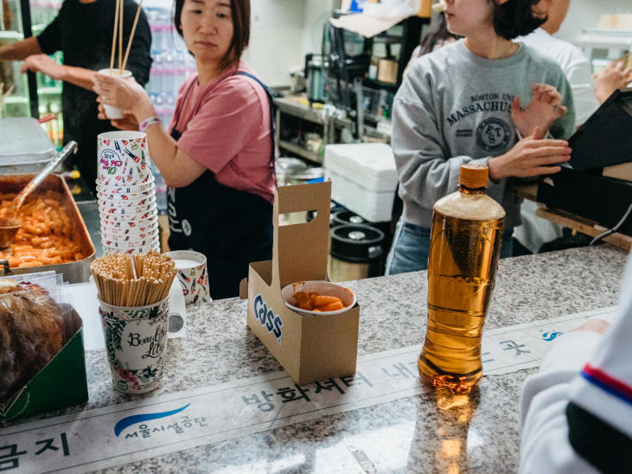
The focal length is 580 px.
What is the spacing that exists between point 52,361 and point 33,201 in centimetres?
121

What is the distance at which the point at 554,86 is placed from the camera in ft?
5.83

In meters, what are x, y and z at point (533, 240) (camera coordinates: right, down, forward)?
(1.00, 0.02, 2.68)

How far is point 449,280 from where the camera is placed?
3.11 ft

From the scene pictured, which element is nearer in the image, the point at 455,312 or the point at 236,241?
the point at 455,312

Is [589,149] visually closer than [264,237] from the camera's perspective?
Yes

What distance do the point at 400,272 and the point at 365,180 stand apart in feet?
5.14

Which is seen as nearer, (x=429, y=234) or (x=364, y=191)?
(x=429, y=234)

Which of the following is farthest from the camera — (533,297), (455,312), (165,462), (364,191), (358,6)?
(358,6)

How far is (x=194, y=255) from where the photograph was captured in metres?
1.25

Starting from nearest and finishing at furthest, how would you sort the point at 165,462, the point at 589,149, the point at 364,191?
1. the point at 165,462
2. the point at 589,149
3. the point at 364,191

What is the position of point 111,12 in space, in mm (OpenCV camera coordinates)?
(-1044, -1148, 2889)

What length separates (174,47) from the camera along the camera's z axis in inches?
184

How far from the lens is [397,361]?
105 centimetres

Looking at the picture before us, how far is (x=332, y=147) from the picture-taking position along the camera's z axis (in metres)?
3.80

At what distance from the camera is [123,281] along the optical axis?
0.83 m

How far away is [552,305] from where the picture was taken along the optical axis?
1303 mm

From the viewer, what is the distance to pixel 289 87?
608 centimetres

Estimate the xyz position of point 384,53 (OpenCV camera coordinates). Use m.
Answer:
(0.47, -1.27, 3.98)

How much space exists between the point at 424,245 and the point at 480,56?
1.94ft

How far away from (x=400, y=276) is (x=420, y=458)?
65 centimetres

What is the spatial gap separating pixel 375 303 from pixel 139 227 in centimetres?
55

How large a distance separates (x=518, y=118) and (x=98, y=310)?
1300 millimetres
